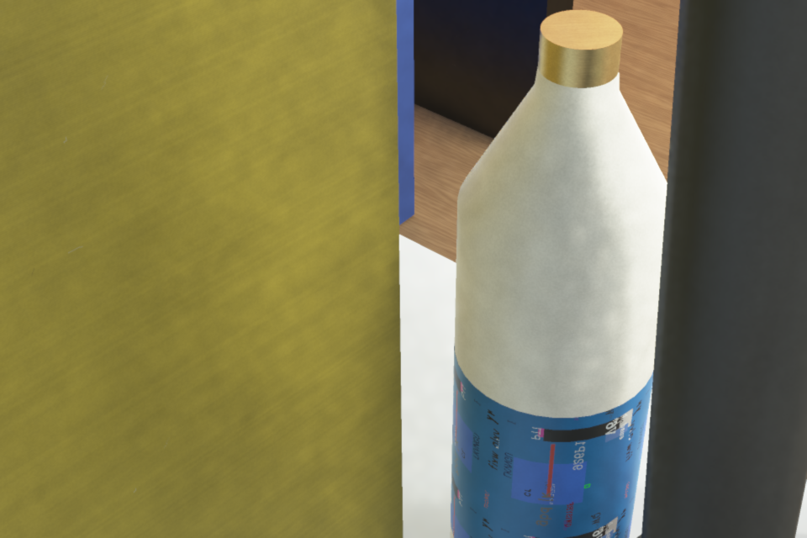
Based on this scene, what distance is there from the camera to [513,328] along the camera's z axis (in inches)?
20.75

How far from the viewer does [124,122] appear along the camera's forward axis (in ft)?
1.256

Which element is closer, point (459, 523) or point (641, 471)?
point (459, 523)

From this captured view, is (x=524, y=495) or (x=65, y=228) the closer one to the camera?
(x=65, y=228)

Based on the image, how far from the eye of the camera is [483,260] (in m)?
0.519

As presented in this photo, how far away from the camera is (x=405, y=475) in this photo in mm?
733

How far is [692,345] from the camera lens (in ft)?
1.286

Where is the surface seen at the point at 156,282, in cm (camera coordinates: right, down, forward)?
(-7.8, 0.4, 42.2)

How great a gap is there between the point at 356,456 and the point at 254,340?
10.6 cm

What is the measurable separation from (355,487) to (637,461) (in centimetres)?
13.0

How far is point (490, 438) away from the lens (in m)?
0.573

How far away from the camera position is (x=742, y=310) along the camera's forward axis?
1.222 feet

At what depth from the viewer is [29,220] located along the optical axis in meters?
0.373

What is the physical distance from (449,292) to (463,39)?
4.107 ft

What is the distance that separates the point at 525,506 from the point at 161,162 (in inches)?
10.37

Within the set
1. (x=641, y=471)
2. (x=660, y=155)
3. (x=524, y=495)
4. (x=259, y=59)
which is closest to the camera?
(x=259, y=59)

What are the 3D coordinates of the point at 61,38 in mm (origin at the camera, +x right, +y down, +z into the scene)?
(-91, -61, 354)
